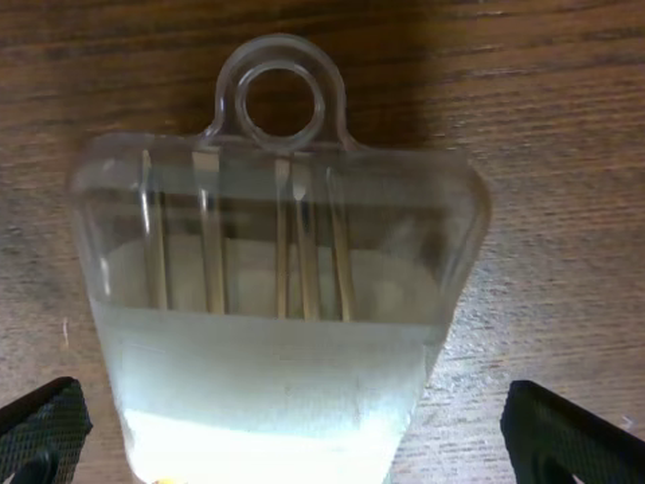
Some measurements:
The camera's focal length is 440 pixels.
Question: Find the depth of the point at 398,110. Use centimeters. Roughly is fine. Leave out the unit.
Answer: 9

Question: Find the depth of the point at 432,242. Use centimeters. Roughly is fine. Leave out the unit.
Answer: 7

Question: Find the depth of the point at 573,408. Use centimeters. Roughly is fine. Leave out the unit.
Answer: 8

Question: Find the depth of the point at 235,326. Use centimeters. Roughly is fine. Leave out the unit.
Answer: 7

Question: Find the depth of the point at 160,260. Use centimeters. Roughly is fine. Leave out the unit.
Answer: 7

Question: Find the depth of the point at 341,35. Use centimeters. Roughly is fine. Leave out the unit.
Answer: 9

